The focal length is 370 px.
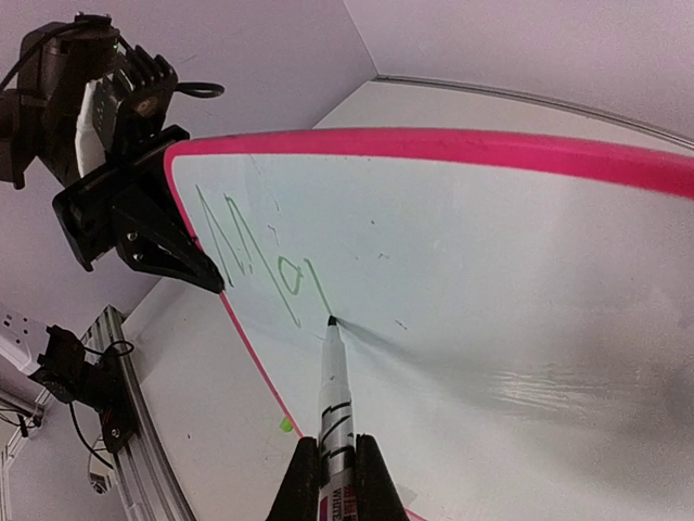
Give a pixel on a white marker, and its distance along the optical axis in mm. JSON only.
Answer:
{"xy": [334, 391], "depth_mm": 104}

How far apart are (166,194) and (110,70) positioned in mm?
106

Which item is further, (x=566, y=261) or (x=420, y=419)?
(x=420, y=419)

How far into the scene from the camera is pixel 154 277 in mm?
659

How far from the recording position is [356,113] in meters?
0.672

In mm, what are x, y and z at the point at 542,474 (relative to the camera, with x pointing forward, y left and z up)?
(107, -74, -77)

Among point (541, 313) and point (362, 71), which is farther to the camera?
point (362, 71)

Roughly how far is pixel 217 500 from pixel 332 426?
34.9 cm

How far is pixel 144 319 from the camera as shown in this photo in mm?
590

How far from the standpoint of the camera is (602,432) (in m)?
0.079

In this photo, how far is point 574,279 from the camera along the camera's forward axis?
0.065m

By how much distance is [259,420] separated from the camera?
14.81 inches

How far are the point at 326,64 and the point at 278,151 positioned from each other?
697 millimetres

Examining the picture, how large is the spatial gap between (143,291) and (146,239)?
20.61 inches

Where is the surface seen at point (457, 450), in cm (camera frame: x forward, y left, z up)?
(13.5, -4.8, -7.8)

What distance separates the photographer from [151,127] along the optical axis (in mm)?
169

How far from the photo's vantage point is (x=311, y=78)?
2.260ft
